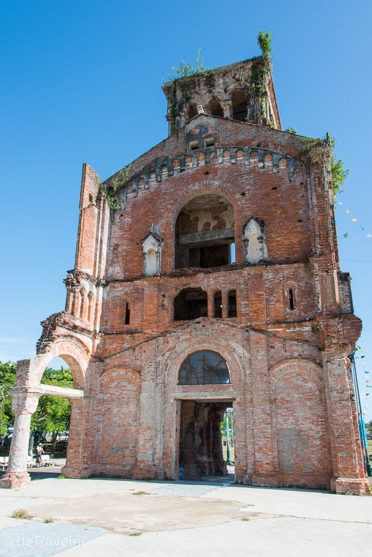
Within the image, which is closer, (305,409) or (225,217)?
(305,409)

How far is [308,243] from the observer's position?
17.2 metres

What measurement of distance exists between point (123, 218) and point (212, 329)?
7.30 meters

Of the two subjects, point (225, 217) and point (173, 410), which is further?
point (225, 217)

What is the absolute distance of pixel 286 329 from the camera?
16094 millimetres

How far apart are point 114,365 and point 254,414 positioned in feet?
19.9

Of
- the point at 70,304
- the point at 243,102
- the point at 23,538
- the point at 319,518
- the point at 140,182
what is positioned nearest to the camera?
the point at 23,538

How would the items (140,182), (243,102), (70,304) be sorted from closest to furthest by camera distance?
(70,304)
(140,182)
(243,102)

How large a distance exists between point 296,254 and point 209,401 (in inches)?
267

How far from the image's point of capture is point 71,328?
16938mm

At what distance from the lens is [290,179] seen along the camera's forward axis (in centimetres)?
1853

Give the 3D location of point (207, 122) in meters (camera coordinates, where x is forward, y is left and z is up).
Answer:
(21.53, -1.04, 7.68)

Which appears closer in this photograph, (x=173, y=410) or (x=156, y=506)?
(x=156, y=506)

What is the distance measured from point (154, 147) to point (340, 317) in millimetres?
12241

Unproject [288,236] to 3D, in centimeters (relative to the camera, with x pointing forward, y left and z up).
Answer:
(1761, -413, 167)

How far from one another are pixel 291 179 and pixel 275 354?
7498mm

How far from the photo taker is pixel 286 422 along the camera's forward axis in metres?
15.0

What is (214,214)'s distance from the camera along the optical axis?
2212cm

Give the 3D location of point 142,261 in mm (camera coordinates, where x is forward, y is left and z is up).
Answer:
(19438, 1930, 760)

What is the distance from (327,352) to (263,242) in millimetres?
5245

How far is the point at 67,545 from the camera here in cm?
679

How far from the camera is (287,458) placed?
14.7 meters

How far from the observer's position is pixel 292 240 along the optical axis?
17.5 metres
